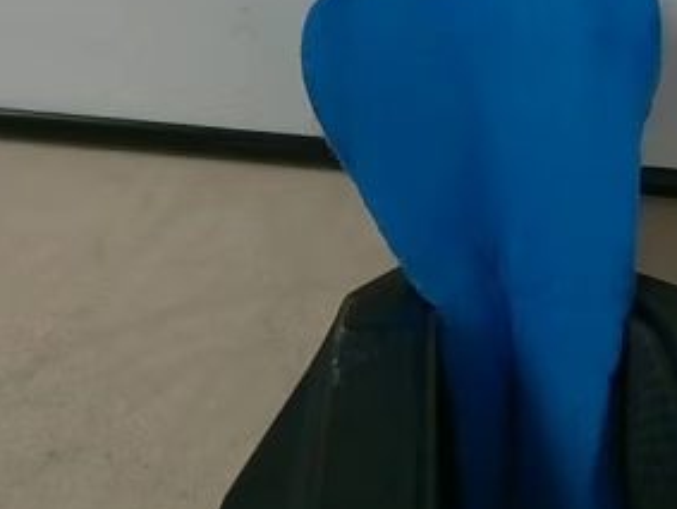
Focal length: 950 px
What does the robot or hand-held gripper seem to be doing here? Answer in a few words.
Holding a soft-looking blue item
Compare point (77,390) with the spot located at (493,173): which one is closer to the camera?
The spot located at (493,173).
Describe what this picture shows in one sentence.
A smooth blue item is held between dark gripper fingers above a beige surface, with a pale grey area edged by a dark strip behind it.
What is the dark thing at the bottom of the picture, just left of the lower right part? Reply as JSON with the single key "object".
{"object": "gripper finger"}
